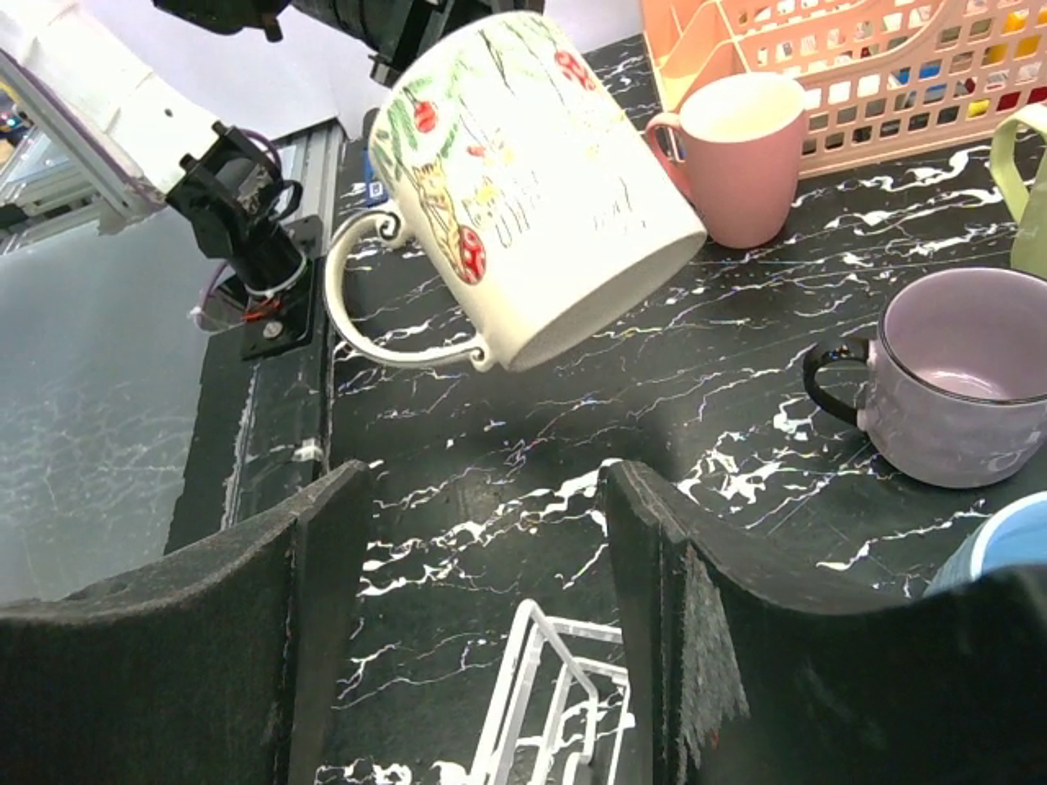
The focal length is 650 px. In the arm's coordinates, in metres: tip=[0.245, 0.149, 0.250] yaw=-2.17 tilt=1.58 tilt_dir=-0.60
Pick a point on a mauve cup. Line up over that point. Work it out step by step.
Mauve cup: at (954, 412)
Spot straight below the gripper: (624, 718)
Gap right in the image ≈ 0.176 m
Gap up in the image ≈ 0.096 m
Image right, in the arm's axes = (cos(yaw), sin(yaw)) = (cos(-2.17), sin(-2.17)) = (-0.564, -0.826)
Image up, in the arm's axes = (-sin(yaw), cos(yaw)) = (0.826, -0.564)
Move = gap right × image right + gap up × image up = 0.176 × (-0.564, -0.826) + 0.096 × (0.826, -0.564) = (-0.020, -0.200) m
New position = tip + move = (0.245, 0.149) + (-0.020, -0.200) = (0.225, -0.051) m
Length of the move = √((-0.020)² + (-0.200)²) = 0.201 m
Lined up already (within 0.02 m)? 0.201 ≥ 0.02, so no
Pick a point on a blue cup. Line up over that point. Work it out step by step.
Blue cup: at (1011, 538)
Spot straight below the gripper: (624, 718)
Gap right in the image ≈ 0.174 m
Gap up in the image ≈ 0.036 m
Image right, in the arm's axes = (cos(yaw), sin(yaw)) = (cos(-2.17), sin(-2.17)) = (-0.564, -0.826)
Image up, in the arm's axes = (-sin(yaw), cos(yaw)) = (0.826, -0.564)
Move = gap right × image right + gap up × image up = 0.174 × (-0.564, -0.826) + 0.036 × (0.826, -0.564) = (-0.068, -0.164) m
New position = tip + move = (0.245, 0.149) + (-0.068, -0.164) = (0.177, -0.015) m
Length of the move = √((-0.068)² + (-0.164)²) = 0.178 m
Lined up already (within 0.02 m)? 0.178 ≥ 0.02, so no
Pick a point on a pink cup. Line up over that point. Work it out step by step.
Pink cup: at (740, 130)
Spot straight below the gripper: (624, 718)
Gap right in the image ≈ 0.138 m
Gap up in the image ≈ 0.348 m
Image right, in the arm's axes = (cos(yaw), sin(yaw)) = (cos(-2.17), sin(-2.17)) = (-0.564, -0.826)
Image up, in the arm's axes = (-sin(yaw), cos(yaw)) = (0.826, -0.564)
Move = gap right × image right + gap up × image up = 0.138 × (-0.564, -0.826) + 0.348 × (0.826, -0.564) = (0.210, -0.310) m
New position = tip + move = (0.245, 0.149) + (0.210, -0.310) = (0.455, -0.161) m
Length of the move = √(0.210² + (-0.310)²) = 0.374 m
Lined up already (within 0.02 m)? 0.374 ≥ 0.02, so no
